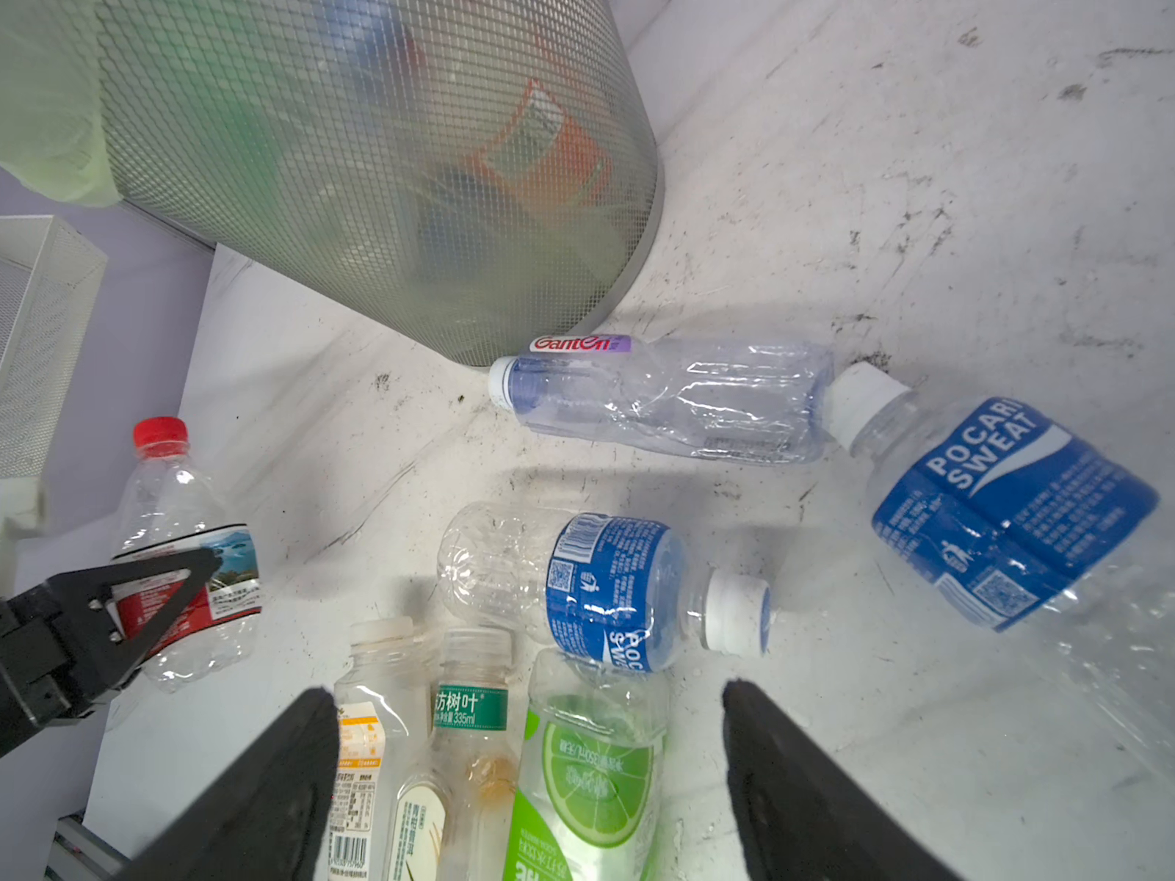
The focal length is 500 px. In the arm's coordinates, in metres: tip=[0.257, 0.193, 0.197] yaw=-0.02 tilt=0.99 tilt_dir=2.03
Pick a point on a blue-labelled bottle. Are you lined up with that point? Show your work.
Blue-labelled bottle: at (597, 582)
Going straight down, the gripper lands at: (741, 658)
Error right in the picture ≈ -0.039 m
Error up in the picture ≈ 0.030 m
Picture right, in the arm's axes = (cos(yaw), sin(yaw)) = (cos(-0.02), sin(-0.02)) = (1.000, -0.020)
Picture up, in the arm's axes = (-sin(yaw), cos(yaw)) = (0.020, 1.000)
Move = error right × picture right + error up × picture up = -0.039 × (1.000, -0.020) + 0.030 × (0.020, 1.000) = (-0.038, 0.031) m
New position = tip + move = (0.257, 0.193) + (-0.038, 0.031) = (0.219, 0.224) m
Distance to move = √((-0.038)² + 0.031²) = 0.049 m
Lined up (within 0.02 m)? 0.049 ≥ 0.02, so no
